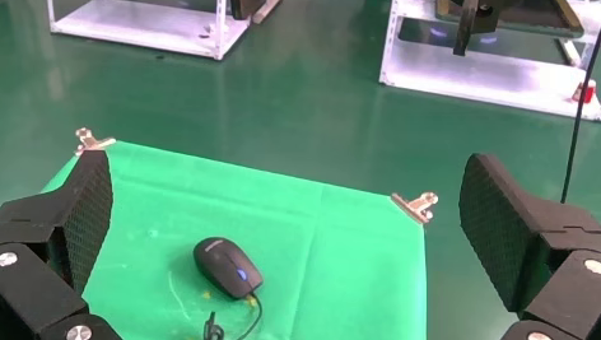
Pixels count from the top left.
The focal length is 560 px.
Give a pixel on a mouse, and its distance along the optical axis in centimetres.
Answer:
(x=227, y=266), 86 cm
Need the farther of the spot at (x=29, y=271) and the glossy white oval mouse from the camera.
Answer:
I don't see the glossy white oval mouse anywhere in the frame.
